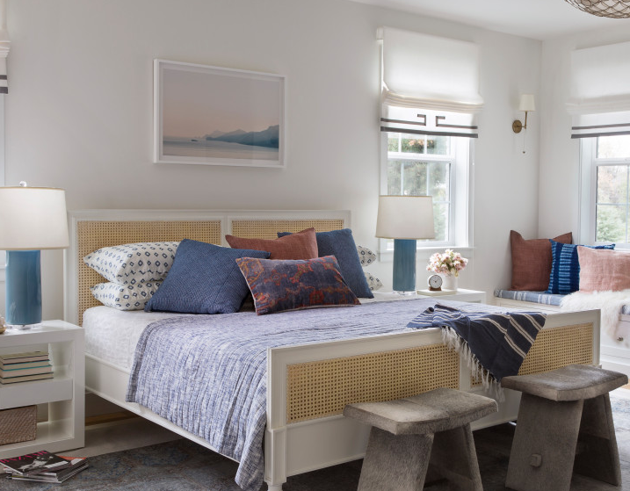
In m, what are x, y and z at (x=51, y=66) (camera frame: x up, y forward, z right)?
(0.92, 3.85, -1.35)

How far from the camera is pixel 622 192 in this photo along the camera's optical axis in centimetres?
566

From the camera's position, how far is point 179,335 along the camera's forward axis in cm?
301

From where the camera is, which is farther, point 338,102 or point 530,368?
point 338,102

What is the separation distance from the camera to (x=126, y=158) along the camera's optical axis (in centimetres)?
412

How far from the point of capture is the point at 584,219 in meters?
5.92

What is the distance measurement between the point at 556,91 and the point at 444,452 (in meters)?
4.12

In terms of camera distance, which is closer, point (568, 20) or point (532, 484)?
point (532, 484)

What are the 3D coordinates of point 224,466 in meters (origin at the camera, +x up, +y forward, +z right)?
(-0.96, 3.27, -0.39)

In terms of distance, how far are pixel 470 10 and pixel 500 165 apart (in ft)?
4.27

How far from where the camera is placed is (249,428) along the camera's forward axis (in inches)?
95.8

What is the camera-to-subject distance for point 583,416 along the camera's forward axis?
3138 millimetres

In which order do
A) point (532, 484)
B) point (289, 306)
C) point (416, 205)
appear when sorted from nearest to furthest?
point (532, 484)
point (289, 306)
point (416, 205)

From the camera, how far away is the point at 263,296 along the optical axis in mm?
3490

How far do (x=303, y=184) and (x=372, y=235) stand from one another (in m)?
0.67

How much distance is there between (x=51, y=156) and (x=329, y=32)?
78.7 inches

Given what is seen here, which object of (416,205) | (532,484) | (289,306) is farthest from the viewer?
(416,205)

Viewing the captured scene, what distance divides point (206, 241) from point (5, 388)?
4.63 feet

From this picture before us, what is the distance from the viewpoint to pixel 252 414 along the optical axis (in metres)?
2.44

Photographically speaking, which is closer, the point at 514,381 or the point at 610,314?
the point at 514,381

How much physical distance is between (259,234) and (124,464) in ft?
5.35

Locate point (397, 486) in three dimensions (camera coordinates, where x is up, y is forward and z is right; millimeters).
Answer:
(-779, 2426, 268)

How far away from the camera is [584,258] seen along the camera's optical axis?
5.54 m
